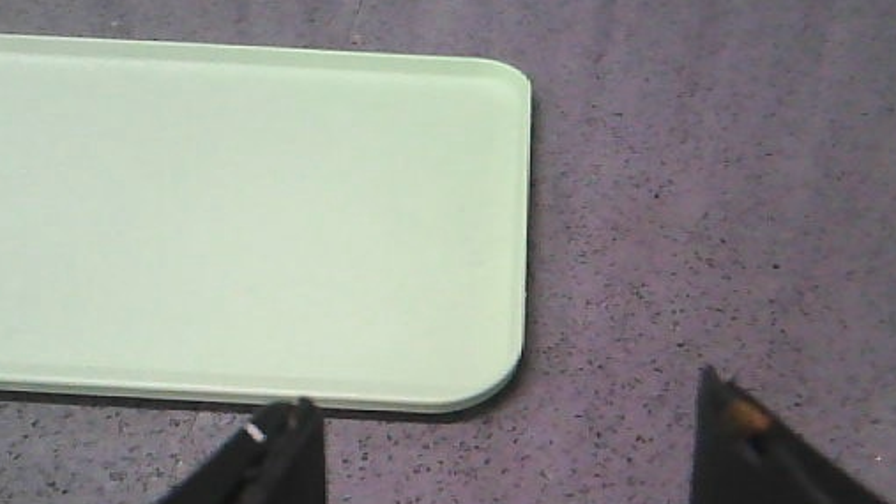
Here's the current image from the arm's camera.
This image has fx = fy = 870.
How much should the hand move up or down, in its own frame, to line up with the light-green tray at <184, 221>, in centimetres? Down by 7.4 centimetres.
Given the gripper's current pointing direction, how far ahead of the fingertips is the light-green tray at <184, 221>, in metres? 0.285 metres.
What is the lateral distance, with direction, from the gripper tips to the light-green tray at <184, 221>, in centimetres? Left by 14.8 centimetres.
